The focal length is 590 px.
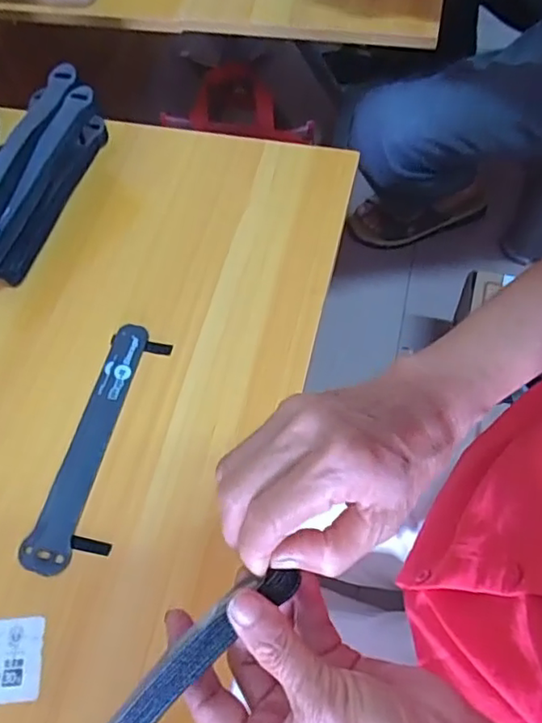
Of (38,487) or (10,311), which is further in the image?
(10,311)

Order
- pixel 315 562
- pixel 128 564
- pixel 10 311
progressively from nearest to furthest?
1. pixel 315 562
2. pixel 128 564
3. pixel 10 311

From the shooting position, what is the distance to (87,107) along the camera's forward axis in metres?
0.518

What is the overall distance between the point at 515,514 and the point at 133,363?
30.3cm

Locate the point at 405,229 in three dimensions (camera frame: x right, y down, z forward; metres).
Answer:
(0.256, -0.256, 1.124)

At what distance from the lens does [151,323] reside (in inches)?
19.73

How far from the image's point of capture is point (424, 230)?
3.663 ft

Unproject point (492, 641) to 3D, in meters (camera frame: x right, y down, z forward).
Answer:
(0.135, 0.171, 0.363)

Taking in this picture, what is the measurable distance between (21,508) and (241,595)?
249 millimetres

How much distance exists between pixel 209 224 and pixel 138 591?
326 millimetres

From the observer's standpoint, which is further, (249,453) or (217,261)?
(217,261)

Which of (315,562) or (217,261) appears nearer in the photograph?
(315,562)

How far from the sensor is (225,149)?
590 millimetres

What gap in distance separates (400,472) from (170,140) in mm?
478

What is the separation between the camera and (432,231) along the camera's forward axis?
3.670 ft

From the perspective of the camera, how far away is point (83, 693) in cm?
37.5

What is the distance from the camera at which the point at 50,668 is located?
383 mm

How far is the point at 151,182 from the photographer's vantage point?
1.941 feet

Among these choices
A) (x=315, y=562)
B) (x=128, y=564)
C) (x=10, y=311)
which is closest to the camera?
(x=315, y=562)

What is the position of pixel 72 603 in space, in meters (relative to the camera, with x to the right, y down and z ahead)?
(-0.136, 0.164, 0.400)

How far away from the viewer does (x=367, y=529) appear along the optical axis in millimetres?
249

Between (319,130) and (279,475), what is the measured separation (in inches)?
47.81

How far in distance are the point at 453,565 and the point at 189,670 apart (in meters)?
0.211
